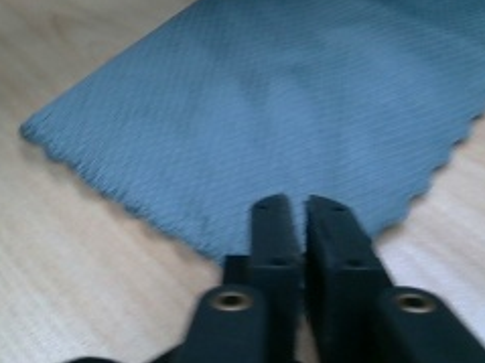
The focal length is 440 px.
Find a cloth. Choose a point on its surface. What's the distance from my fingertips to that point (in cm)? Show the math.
Where the fingertips would meet: at (296, 244), depth ≈ 11.2 cm
Cloth: at (311, 86), depth ≈ 15.7 cm
Forward = object depth - fingertip depth = 15.7 - 11.2 = 4.5 cm
Right of the fingertips ≈ 0.9 cm
Down from the fingertips ≈ -5.4 cm
Total distance = √(forward² + right² + down²) = √(4.5² + 0.9² + (-5.4)²) = 7.1 cm
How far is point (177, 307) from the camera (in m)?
0.118
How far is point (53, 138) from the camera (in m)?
0.153
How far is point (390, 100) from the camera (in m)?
0.151
